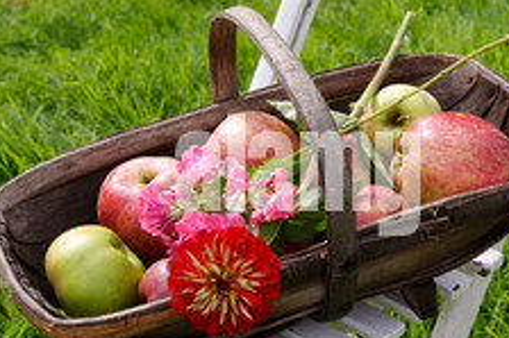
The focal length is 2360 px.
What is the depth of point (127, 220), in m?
1.653
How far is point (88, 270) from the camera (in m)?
1.596
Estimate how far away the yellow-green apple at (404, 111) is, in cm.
172.3
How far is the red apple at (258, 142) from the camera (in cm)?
167.0
